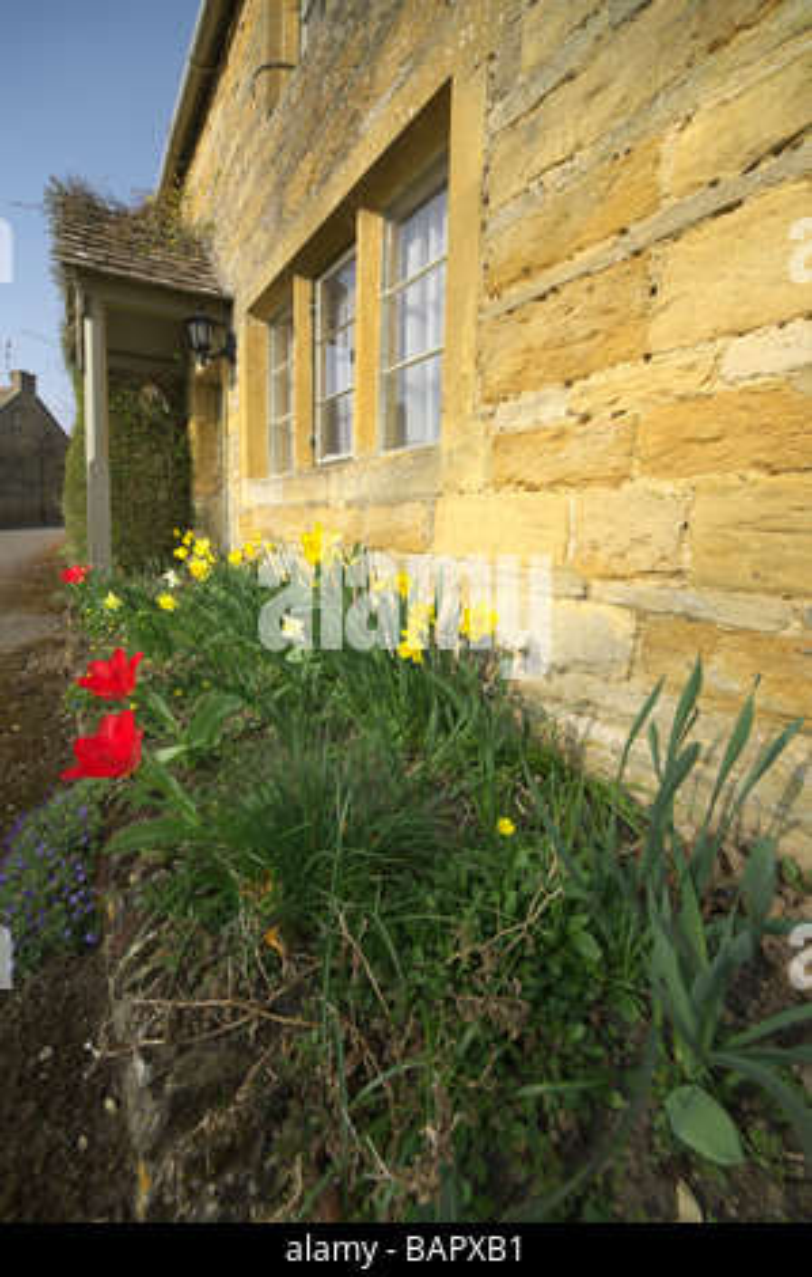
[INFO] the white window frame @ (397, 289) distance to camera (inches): 96.7
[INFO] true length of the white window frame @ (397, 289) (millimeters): 949
